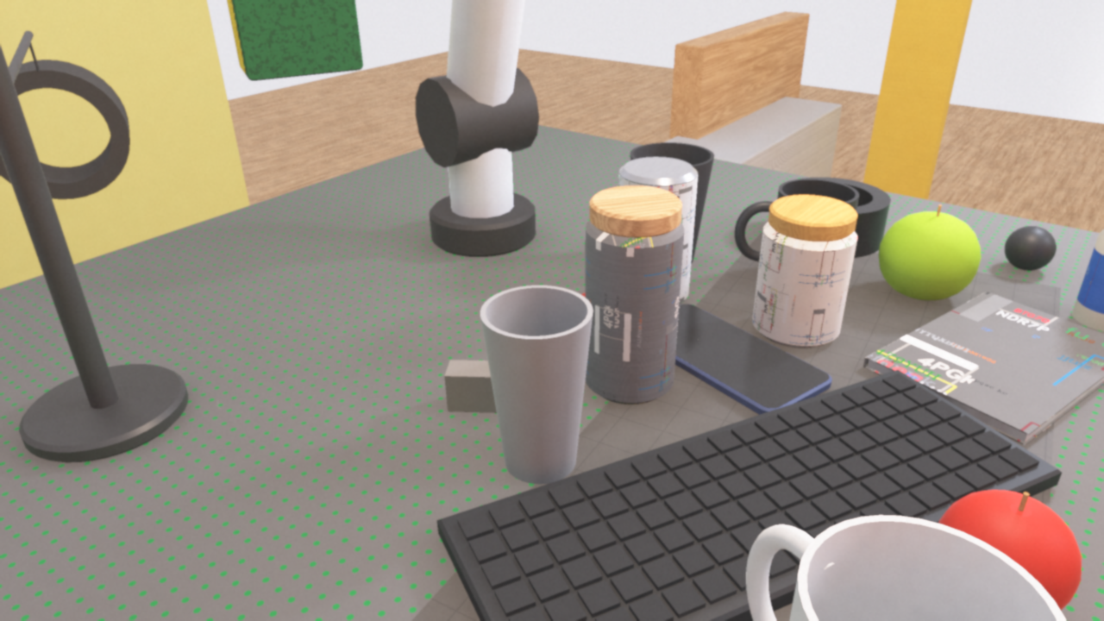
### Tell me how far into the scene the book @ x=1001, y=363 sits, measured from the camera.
596 mm.

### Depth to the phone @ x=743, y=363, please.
604 mm.

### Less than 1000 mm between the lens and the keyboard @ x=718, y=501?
Yes.

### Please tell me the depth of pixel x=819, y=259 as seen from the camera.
593 mm.

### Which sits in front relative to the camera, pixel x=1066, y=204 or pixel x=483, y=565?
Pixel x=483, y=565.

